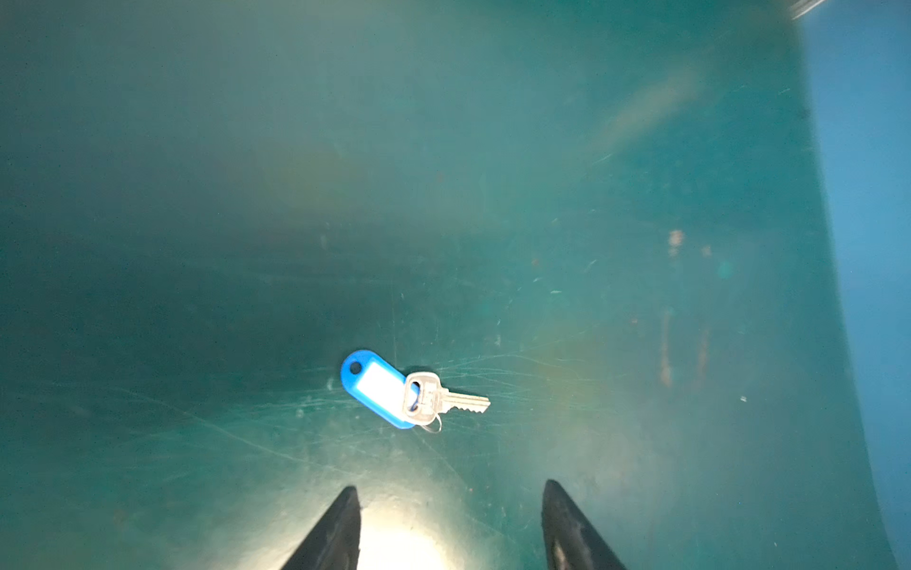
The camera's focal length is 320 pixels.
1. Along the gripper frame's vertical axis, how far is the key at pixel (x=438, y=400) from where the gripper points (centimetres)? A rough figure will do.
3cm down
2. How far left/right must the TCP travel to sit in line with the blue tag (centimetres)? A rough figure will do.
4cm to the left
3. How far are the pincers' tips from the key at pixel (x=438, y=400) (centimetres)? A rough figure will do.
8cm
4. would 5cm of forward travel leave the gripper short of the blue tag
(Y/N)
Y
